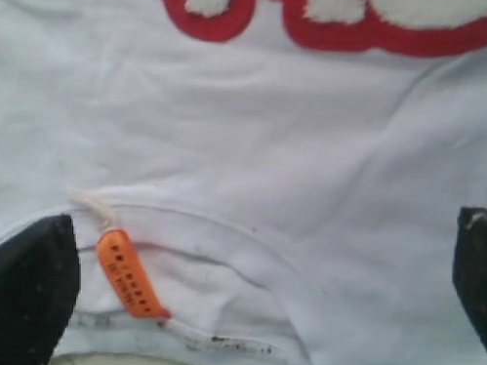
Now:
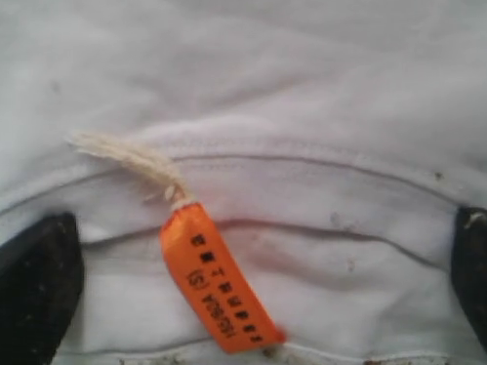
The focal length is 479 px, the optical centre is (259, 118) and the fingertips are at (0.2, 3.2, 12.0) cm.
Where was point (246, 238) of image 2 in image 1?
[153, 255]
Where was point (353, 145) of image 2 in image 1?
[208, 208]
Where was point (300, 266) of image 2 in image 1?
[181, 275]
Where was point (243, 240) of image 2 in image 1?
[151, 256]
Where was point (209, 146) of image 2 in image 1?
[131, 200]
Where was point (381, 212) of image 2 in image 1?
[223, 247]
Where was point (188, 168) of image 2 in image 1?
[121, 211]
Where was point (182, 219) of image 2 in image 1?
[108, 236]
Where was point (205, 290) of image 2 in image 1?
[118, 275]
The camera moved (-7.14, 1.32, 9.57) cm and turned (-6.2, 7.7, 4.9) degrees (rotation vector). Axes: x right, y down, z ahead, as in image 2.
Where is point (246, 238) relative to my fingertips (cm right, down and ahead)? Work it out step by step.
Same point in image 1: (153, 255)
Lens distortion: small
Corrected for the turn = (153, 255) rotated by (6.2, -7.7, -4.9) degrees = (97, 216)
Shift in x = 97 - 246 = -149 px
Pixels from centre = 97 - 259 = -162 px
Depth = (focal length · move right - pixels from centre · move ahead) / shift = (479 · (-7.14) - (-162) · 9.57) / (-149) = (-3420.06 - (-1550.34)) / (-149) = -1869.72 / (-149) = 12.5 cm
Right of the camera = (x - centre x) · depth / focal length = (246 - 259) · 12.5 / 479 = -0.3 cm
Down from the camera = (y - centre y) · depth / focal length = (238 - 118) · 12.5 / 479 = 3.1 cm
Offset = (right, down, depth) - fingertips = (-0.3, 3.1, 12.5) - (0.2, 3.2, 12.0) = (-0.5, -0.1, 0.5) cm
Between the fingers? maybe
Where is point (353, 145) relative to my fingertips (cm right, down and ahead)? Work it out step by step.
Same point in image 1: (208, 208)
Lens distortion: small
Corrected for the turn = (208, 208) rotated by (6.2, -7.7, -4.9) degrees = (149, 163)
Shift in x = 149 - 353 = -204 px
Pixels from centre = 149 - 259 = -110 px
Depth = (focal length · move right - pixels from centre · move ahead) / shift = (479 · (-7.14) - (-110) · 9.57) / (-204) = (-3420.06 - (-1052.7)) / (-204) = -2367.36 / (-204) = 11.6 cm
Right of the camera = (x - centre x) · depth / focal length = (353 - 259) · 11.6 / 479 = 2.3 cm
Down from the camera = (y - centre y) · depth / focal length = (145 - 118) · 11.6 / 479 = 0.7 cm
Offset = (right, down, depth) - fingertips = (2.3, 0.7, 11.6) - (0.2, 3.2, 12.0) = (2.1, -2.5, -0.4) cm
Between the fingers? no
